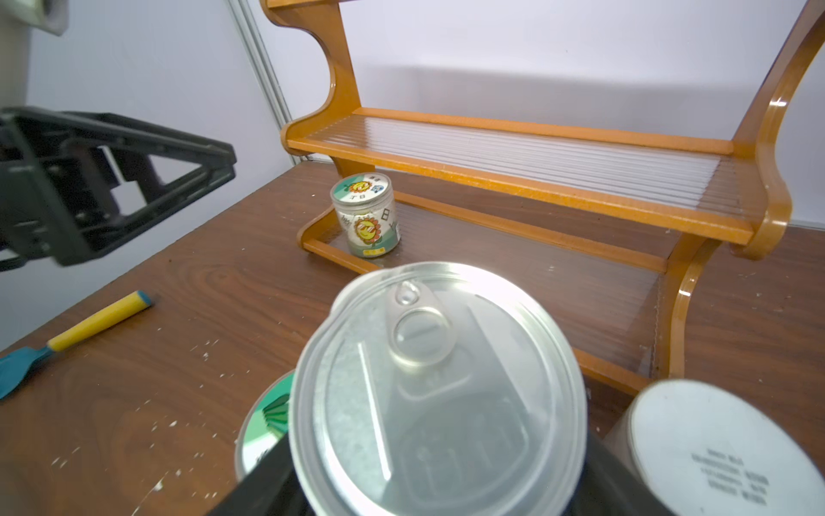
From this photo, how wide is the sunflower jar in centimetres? Close to 7.8 centimetres.
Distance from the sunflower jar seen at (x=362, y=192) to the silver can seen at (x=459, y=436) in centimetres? ~35.0 centimetres
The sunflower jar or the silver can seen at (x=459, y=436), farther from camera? I think the sunflower jar.
